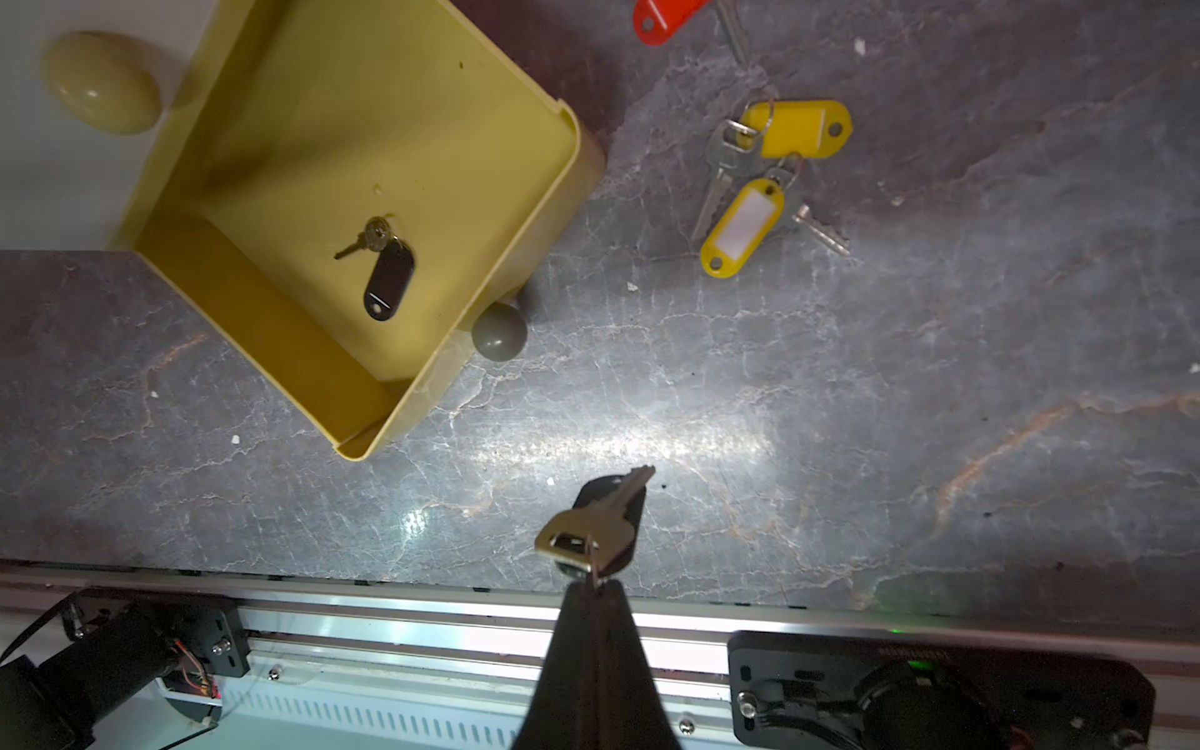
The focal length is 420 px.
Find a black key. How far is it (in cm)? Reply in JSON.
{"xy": [595, 526], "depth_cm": 10.5}
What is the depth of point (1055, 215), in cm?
18.2
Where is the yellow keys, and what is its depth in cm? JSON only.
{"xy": [767, 189], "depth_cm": 20.2}
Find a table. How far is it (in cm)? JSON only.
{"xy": [909, 390], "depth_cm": 21.1}
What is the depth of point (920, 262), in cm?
19.8
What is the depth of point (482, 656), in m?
0.318
